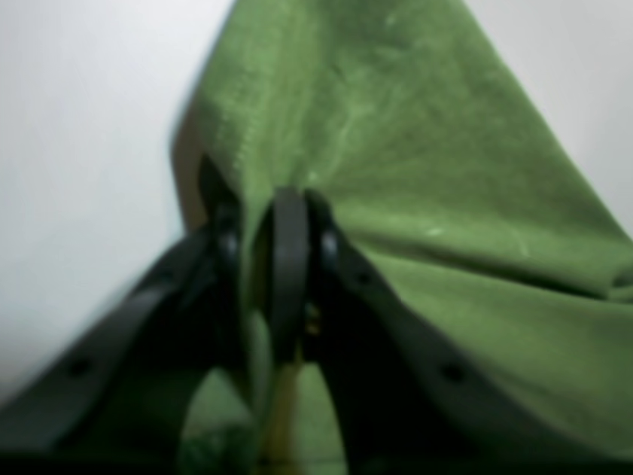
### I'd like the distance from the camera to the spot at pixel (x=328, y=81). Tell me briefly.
The spot at pixel (x=328, y=81) sits 11.9 centimetres from the camera.

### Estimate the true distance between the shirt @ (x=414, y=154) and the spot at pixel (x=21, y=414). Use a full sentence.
In the real scene, the shirt @ (x=414, y=154) and the spot at pixel (x=21, y=414) are separated by 11.8 centimetres, point to point.

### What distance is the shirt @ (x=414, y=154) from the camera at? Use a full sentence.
The camera sees the shirt @ (x=414, y=154) at a depth of 13.2 centimetres.

